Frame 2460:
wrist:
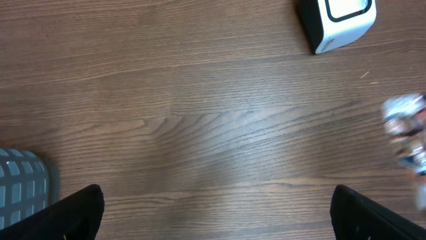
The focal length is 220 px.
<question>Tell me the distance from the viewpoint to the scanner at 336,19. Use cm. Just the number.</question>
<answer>32.0</answer>
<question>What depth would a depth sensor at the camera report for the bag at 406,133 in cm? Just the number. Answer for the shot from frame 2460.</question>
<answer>36.8</answer>
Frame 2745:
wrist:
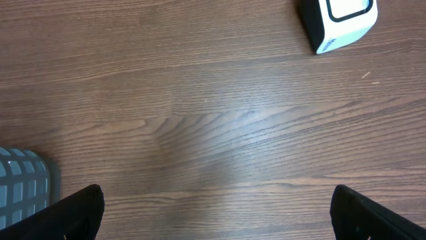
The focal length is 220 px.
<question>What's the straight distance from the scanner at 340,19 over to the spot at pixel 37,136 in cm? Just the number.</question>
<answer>52.1</answer>
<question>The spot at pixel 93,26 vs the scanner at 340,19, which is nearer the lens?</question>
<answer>scanner at 340,19</answer>
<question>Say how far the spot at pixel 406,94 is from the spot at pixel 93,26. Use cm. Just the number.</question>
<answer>56.9</answer>
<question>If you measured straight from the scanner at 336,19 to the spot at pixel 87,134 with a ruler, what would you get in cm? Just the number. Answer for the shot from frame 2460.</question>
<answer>43.5</answer>
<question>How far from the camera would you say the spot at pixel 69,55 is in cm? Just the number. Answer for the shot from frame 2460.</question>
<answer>38.0</answer>
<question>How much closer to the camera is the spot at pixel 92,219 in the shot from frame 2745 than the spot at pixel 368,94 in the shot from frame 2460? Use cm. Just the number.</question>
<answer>28.9</answer>
